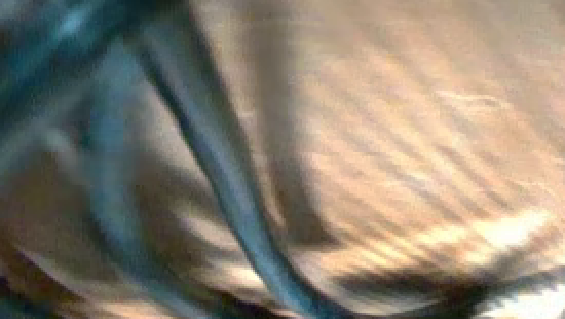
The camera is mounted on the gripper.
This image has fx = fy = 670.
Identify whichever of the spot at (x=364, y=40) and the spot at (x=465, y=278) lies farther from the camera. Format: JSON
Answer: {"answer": "spot at (x=465, y=278)"}
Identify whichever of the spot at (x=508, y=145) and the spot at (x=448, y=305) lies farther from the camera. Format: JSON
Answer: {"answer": "spot at (x=448, y=305)"}
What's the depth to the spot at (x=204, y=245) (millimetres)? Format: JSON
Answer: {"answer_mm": 110}
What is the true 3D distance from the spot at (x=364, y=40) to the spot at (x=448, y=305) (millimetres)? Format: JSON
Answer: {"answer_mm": 64}
